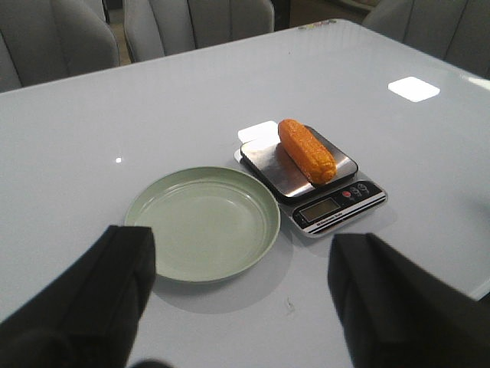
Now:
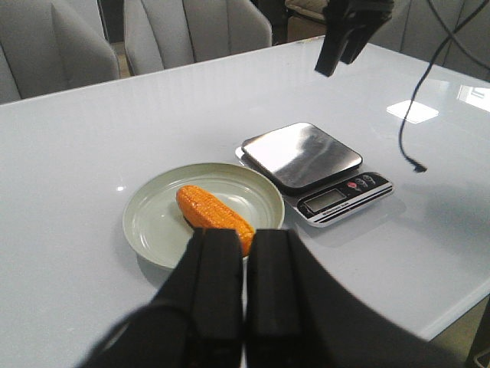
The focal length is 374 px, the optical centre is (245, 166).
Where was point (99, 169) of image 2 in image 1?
[100, 167]
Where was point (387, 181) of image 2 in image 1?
[380, 190]
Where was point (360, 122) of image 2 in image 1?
[358, 122]
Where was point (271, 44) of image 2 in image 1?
[273, 27]
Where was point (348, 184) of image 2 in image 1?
[343, 193]
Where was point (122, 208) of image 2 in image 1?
[124, 211]
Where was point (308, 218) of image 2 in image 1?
[302, 229]
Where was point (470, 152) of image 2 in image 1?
[464, 159]
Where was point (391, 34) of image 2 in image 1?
[396, 22]
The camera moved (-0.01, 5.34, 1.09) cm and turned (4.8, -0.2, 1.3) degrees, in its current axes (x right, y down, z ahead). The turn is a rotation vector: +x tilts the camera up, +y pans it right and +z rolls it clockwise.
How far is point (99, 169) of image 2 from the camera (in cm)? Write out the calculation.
In image 1: (100, 167)
Lens distortion: small
With the camera's turn undone = (100, 167) rotated by (-4.8, 0.2, -1.3) degrees = (101, 202)
Shift in y = 202 − 169 = 33 px
Pixels from centre = 202 − 166 = 36 px
Depth = (focal length × move down − pixels from centre × move ahead) / shift = (374 × 5.34 − 36 × 1.09) / 33 = (1997.16 − 39.24) / 33 = 1957.92 / 33 = 59.3 cm
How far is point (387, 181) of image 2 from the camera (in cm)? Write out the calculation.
In image 1: (380, 190)
Lens distortion: small
With the camera's turn undone = (380, 190) rotated by (-4.8, 0.2, -1.3) degrees = (384, 219)
Shift in y = 219 − 181 = 38 px
Pixels from centre = 219 − 166 = 53 px
Depth = (focal length × move down − pixels from centre × move ahead) / shift = (374 × 5.34 − 53 × 1.09) / 38 = (1997.16 − 57.77) / 38 = 1939.39 / 38 = 51.0 cm
